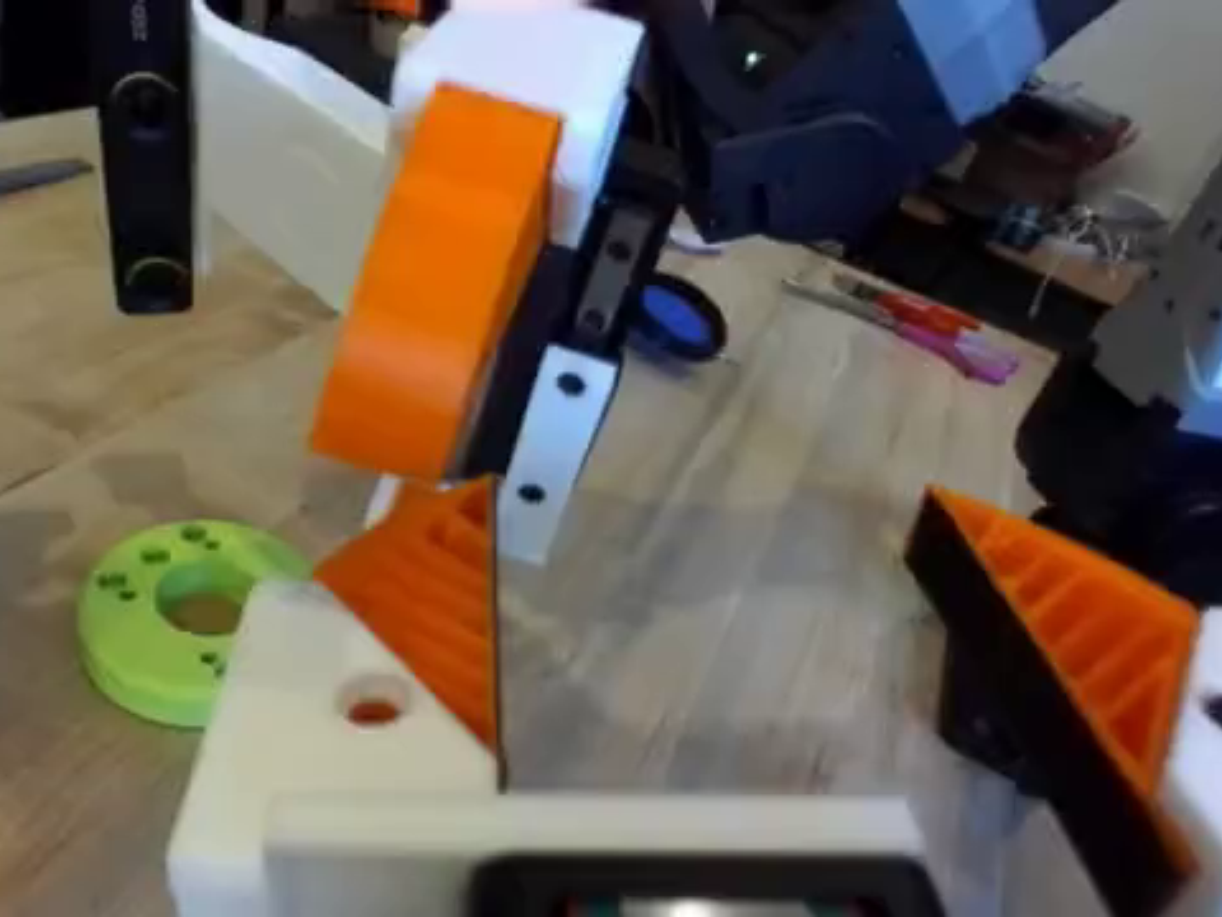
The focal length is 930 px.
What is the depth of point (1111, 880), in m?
0.109
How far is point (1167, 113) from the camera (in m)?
1.854
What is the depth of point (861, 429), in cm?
62.9
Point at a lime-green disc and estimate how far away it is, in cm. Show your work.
Pixel: (171, 584)
Endpoints: (112, 701), (234, 525)
Apparent size = sqrt((234 - 112)^2 + (701 - 525)^2) = 214 px
Actual size: about 8.2 cm
Depth = focal length * actual size / apparent size = 930 * 8.2 / 214 = 35.6 cm
